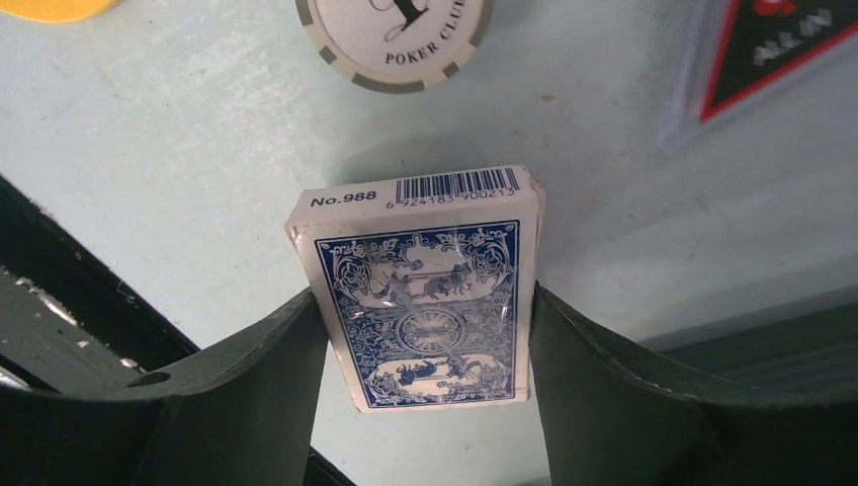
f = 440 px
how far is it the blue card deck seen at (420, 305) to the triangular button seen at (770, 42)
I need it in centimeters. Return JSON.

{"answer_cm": 11.5}

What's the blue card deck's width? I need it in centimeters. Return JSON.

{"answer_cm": 6.1}

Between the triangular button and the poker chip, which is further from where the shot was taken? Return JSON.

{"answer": "triangular button"}

